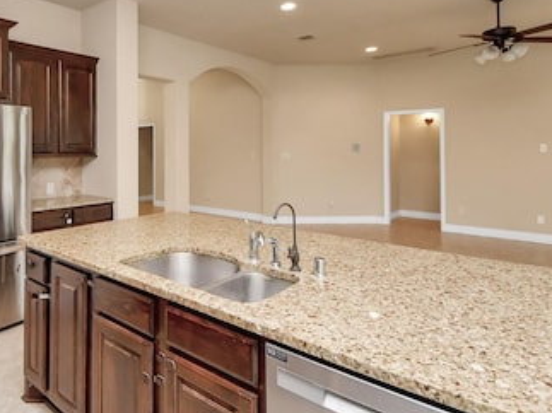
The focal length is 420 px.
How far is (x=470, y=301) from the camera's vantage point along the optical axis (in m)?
1.63

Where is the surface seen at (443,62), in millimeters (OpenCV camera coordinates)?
(2587, -2414, 7302)

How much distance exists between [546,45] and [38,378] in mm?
7454

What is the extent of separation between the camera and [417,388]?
108 centimetres

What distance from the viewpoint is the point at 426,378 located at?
109 cm

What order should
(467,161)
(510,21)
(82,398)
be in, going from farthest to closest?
1. (467,161)
2. (510,21)
3. (82,398)

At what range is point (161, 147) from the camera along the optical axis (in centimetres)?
879

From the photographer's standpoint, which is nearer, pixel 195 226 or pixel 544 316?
pixel 544 316

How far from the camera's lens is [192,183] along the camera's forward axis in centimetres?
863

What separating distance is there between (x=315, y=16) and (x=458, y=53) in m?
3.26

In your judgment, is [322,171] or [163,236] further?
[322,171]

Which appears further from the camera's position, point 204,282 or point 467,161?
point 467,161

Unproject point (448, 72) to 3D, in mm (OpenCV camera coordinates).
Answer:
(2650, -2237, 7301)

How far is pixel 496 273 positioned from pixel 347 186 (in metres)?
6.19

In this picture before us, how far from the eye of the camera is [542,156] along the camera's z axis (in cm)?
698

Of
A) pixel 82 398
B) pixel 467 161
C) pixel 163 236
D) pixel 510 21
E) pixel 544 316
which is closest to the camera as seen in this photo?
pixel 544 316

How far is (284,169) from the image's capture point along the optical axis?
7838 millimetres

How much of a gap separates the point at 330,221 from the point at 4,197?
6.08m

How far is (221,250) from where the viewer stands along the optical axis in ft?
6.84

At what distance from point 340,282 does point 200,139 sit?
23.4ft

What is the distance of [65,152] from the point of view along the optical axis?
3.67 metres

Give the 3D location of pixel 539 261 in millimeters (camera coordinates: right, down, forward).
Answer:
(2954, 566, 5912)

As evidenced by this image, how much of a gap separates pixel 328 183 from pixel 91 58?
516 centimetres
